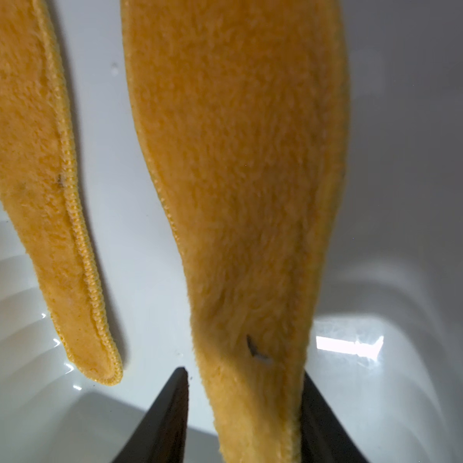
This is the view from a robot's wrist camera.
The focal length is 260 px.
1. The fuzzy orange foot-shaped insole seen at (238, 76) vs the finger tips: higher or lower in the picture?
higher
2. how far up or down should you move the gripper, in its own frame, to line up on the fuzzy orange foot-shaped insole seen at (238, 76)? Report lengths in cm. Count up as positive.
9.2
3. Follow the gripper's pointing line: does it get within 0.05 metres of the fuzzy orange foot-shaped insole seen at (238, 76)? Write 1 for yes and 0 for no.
0
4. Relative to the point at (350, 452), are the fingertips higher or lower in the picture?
higher
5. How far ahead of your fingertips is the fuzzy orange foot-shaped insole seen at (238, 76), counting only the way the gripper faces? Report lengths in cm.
2.5
